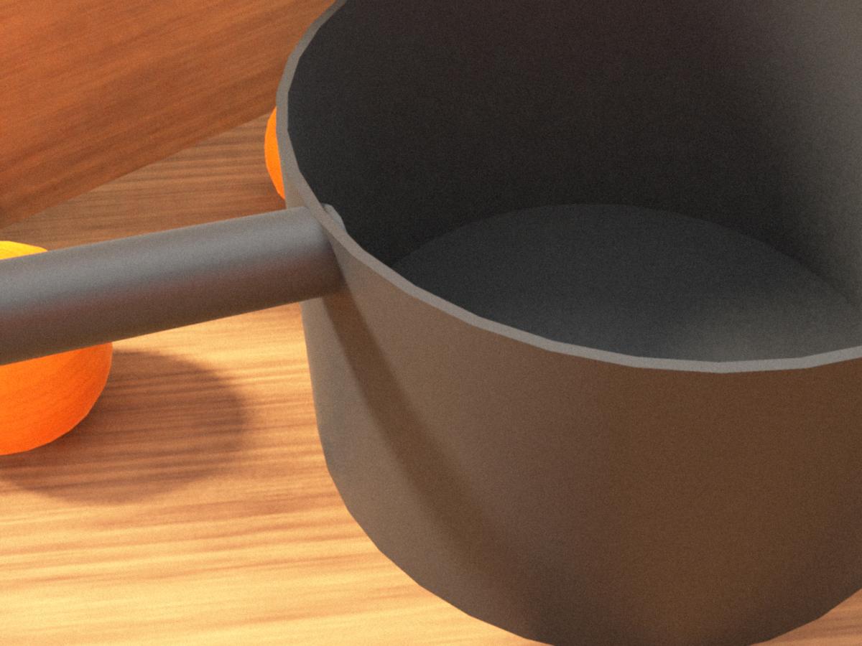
Question: Along the viewing direction, how far away is the spot at pixel 88,164? Answer in a sentence.
Answer: The distance between the lens and the spot at pixel 88,164 is 46.9cm.

Question: Determine whether the spot at pixel 582,522 or the spot at pixel 595,80 is closer to the camera. Answer in a sentence.
Answer: When the spot at pixel 582,522 and the spot at pixel 595,80 are compared by distance to the camera, the closer is the spot at pixel 582,522.

Question: Where along the depth axis is the spot at pixel 536,330, counting from the camera? Answer in a sentence.
Answer: The distance from the camera to the spot at pixel 536,330 is 41.4cm.

